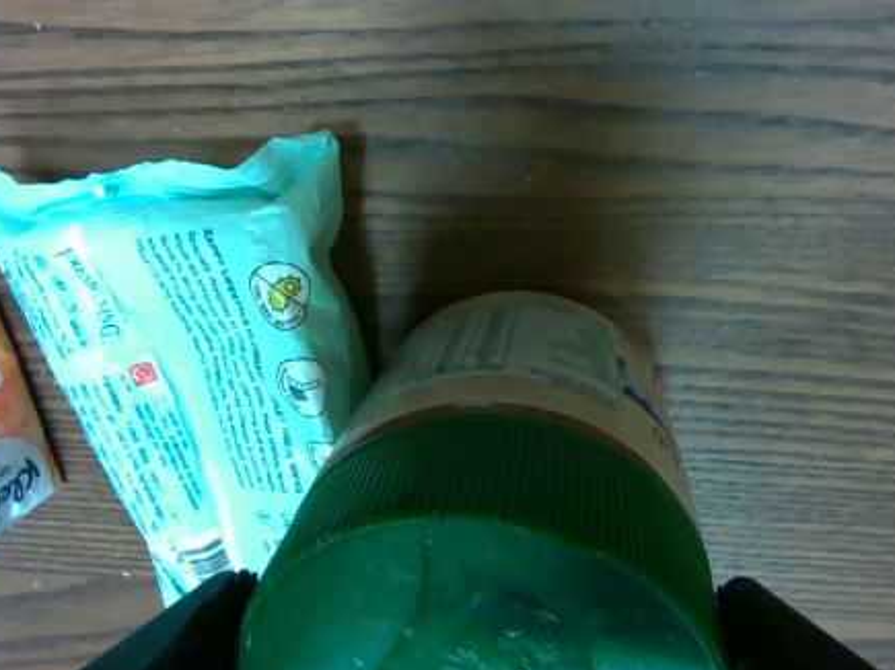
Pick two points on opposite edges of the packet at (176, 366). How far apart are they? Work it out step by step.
Actual size ≈ 6.4 cm
Edge pixels: (58, 383), (358, 342)
Apparent size = √((358 - 58)² + (383 - 342)²) = 303 px
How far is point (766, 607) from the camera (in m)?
0.08
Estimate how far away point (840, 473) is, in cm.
15.7
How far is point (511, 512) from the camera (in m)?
0.08
